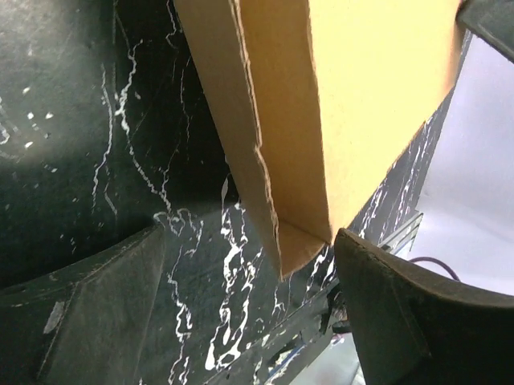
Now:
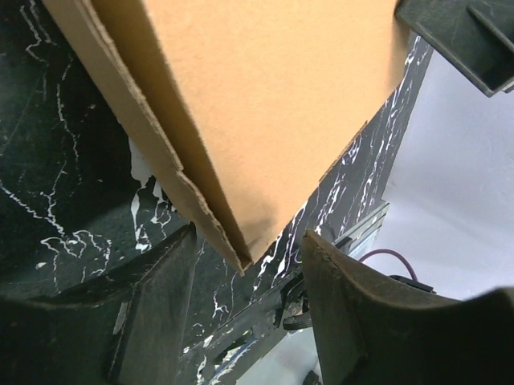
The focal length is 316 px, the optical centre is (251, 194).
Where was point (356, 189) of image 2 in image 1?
[395, 195]
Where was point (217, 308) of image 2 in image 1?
[276, 305]
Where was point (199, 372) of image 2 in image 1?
[255, 373]
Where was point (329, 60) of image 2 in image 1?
[412, 48]
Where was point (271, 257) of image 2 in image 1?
[323, 257]
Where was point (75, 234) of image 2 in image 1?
[178, 212]
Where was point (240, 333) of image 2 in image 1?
[291, 336]
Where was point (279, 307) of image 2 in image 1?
[326, 312]
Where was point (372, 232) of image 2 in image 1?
[406, 242]
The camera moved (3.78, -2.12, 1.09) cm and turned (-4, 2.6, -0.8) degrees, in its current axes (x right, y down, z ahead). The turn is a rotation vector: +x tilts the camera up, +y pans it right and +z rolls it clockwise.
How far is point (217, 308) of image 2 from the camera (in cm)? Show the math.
Match in image 1: (276, 305)
Lens distortion: small
With the camera's turn undone = (276, 305) rotated by (4, -2.6, 0.8) degrees = (260, 281)
Parallax in x = 260 − 217 = 43 px
Pixels from centre = 260 − 251 = 9 px
Depth = (focal length × move right − pixels from centre × move ahead) / parallax = (316 × 3.78 − 9 × 1.09) / 43 = (1194.48 − 9.81) / 43 = 1184.67 / 43 = 27.6 cm
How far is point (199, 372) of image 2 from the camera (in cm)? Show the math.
Match in image 1: (255, 373)
Lens distortion: small
With the camera's turn undone = (255, 373) rotated by (4, -2.6, 0.8) degrees = (239, 345)
Parallax in x = 239 − 199 = 40 px
Pixels from centre = 239 − 251 = -12 px
Depth = (focal length × move right − pixels from centre × move ahead) / parallax = (316 × 3.78 − (-12) × 1.09) / 40 = (1194.48 − (-13.08)) / 40 = 1207.56 / 40 = 30.2 cm
